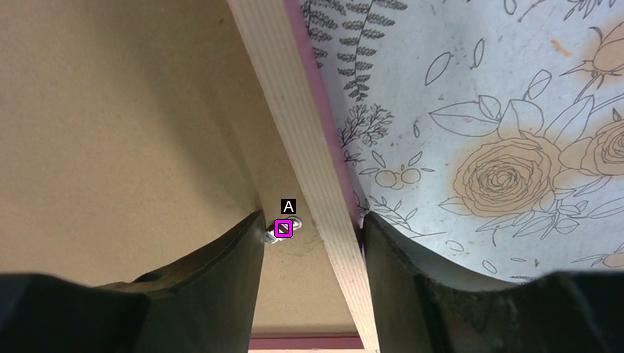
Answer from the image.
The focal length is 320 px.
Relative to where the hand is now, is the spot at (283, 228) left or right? Left, no doubt.
